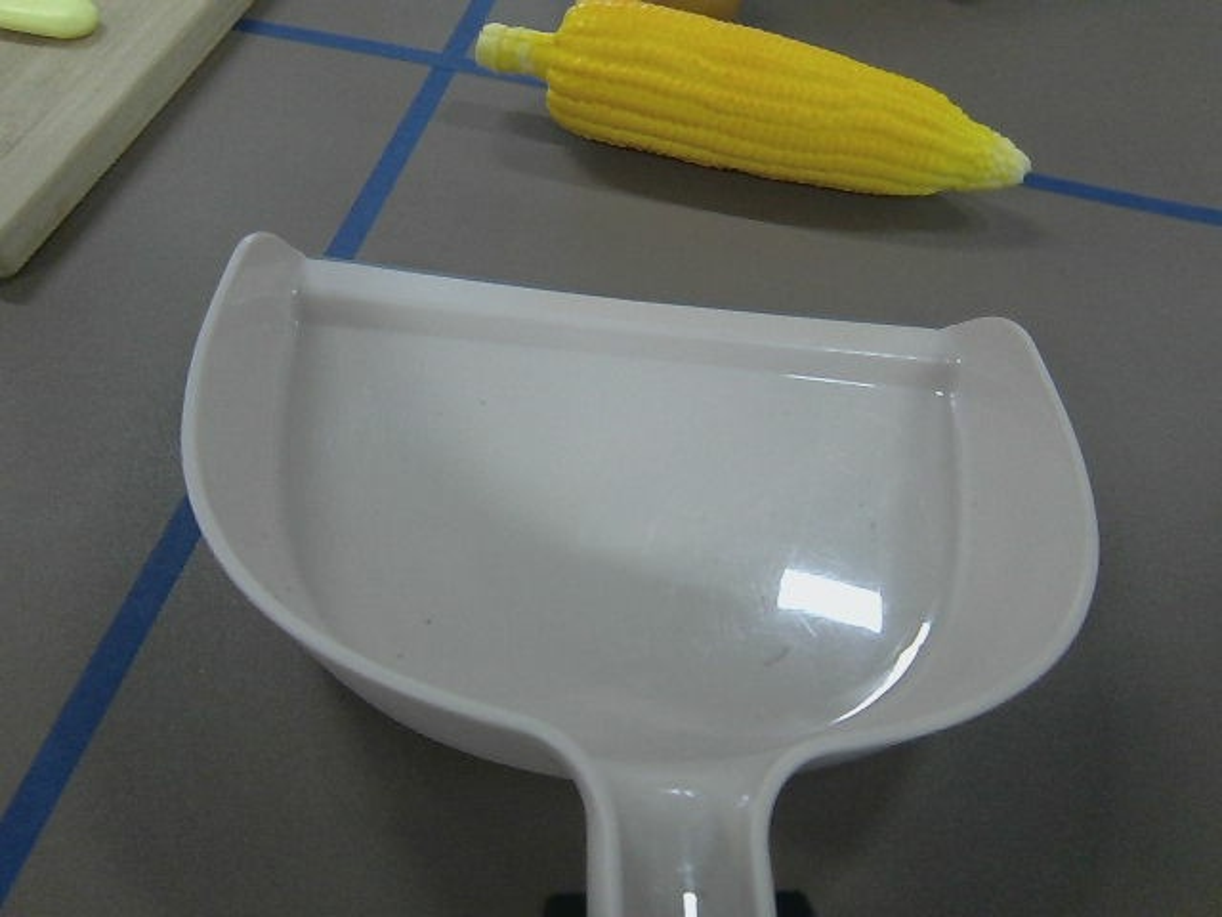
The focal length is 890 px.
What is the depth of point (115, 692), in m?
0.219
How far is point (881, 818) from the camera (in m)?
0.217
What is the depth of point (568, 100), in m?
0.331
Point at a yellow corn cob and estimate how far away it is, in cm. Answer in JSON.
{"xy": [652, 77], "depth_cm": 31.9}
